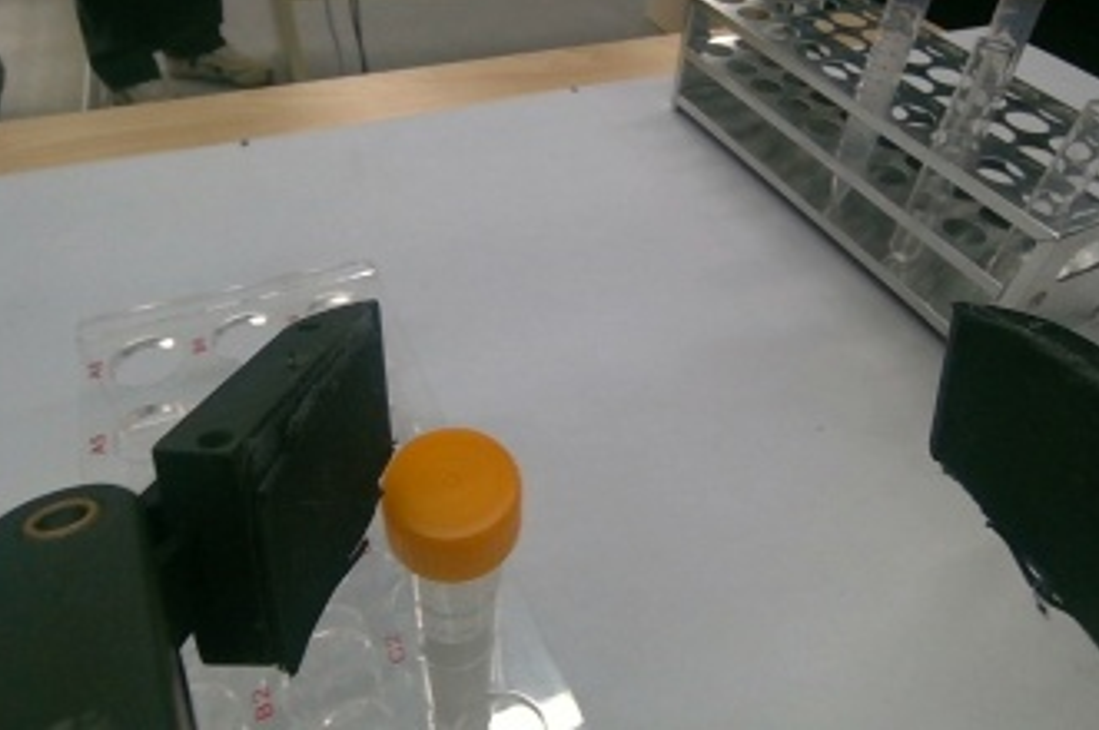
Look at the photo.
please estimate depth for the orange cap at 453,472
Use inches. 4.2 inches
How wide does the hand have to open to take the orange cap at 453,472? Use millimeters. 20 millimeters
